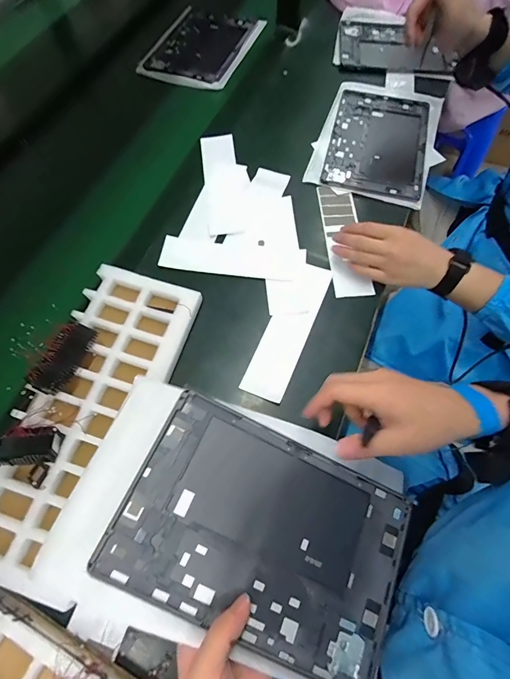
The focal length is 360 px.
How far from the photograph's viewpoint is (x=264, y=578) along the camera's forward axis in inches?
12.32

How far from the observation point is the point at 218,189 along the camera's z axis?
59.3 cm

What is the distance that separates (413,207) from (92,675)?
70.6cm

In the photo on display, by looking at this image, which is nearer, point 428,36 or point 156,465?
point 156,465

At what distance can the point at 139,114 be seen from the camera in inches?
27.68

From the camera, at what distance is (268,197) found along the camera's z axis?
58.9 centimetres

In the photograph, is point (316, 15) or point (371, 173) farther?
point (316, 15)

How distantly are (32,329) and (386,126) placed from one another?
68.0 centimetres

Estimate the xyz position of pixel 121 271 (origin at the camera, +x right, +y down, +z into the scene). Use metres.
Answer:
(-0.185, -0.094, 0.495)

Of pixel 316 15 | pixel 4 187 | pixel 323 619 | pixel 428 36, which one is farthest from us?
pixel 316 15

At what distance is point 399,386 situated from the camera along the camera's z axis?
1.112 feet

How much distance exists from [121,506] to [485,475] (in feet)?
1.104

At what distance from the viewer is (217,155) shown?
0.617 metres

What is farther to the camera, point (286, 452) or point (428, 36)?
point (428, 36)

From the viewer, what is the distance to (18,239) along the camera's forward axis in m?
0.677

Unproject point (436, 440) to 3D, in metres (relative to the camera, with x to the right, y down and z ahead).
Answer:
(0.164, 0.091, 0.324)

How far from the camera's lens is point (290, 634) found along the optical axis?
30.1 centimetres

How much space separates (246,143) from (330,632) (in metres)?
0.681

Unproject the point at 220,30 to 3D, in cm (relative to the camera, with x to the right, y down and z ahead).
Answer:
(-7.6, -68.1, 78.5)

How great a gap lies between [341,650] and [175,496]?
192 mm

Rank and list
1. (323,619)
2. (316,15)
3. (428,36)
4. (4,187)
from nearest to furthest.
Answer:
(323,619) → (428,36) → (4,187) → (316,15)

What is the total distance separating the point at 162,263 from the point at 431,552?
18.96 inches

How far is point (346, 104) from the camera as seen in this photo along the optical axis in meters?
0.675
